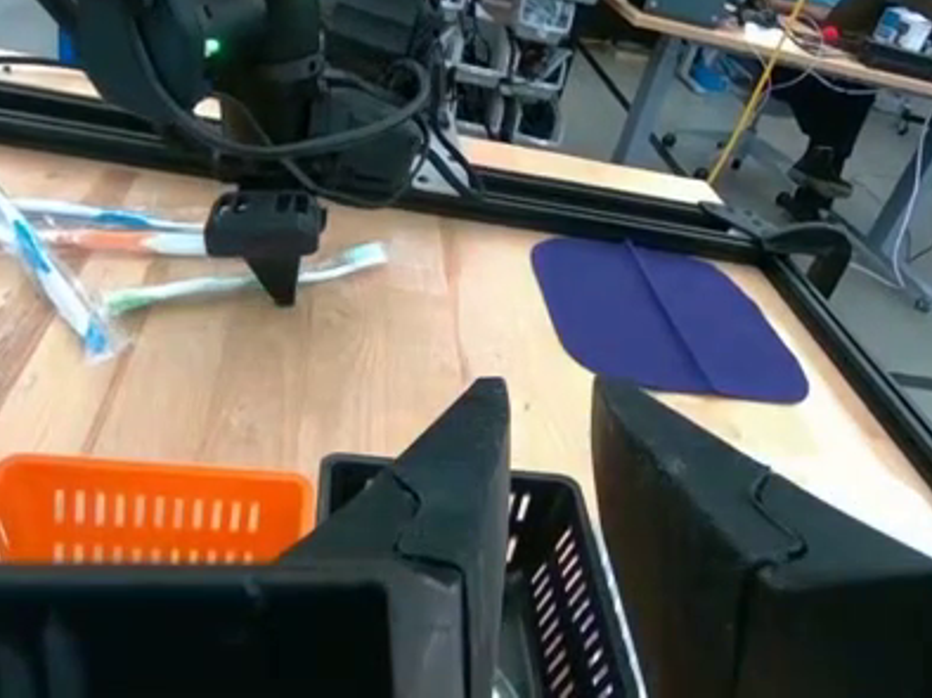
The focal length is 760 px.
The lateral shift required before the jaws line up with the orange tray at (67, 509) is 16.0 cm to the left.
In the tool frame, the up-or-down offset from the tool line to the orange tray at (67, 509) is 12.3 cm down.
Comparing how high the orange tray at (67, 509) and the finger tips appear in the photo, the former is lower.
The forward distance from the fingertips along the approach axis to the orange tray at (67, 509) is 13.4 cm.
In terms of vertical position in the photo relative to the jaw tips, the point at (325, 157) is further up.
